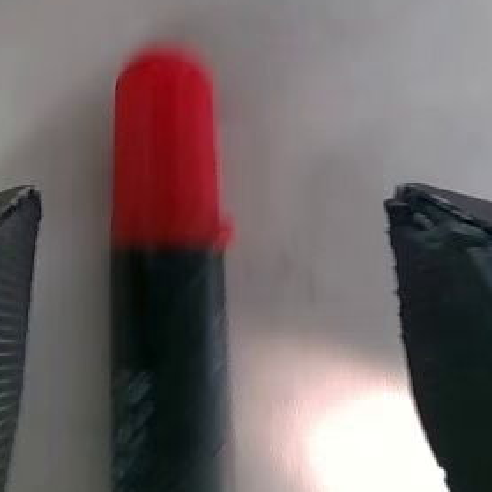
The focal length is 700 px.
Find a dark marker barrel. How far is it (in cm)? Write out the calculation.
Location: (170, 394)
Endpoints: (112, 310), (225, 309)
Apparent size = sqrt((225 - 112)**2 + (310 - 309)**2) = 113 px
Physical size ~ 1.7 cm
Depth = focal length * physical size / apparent size = 700 * 1.7 / 113 = 10.5 cm
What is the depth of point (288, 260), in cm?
11.5
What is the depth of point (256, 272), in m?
0.114
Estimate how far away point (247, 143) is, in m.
0.121
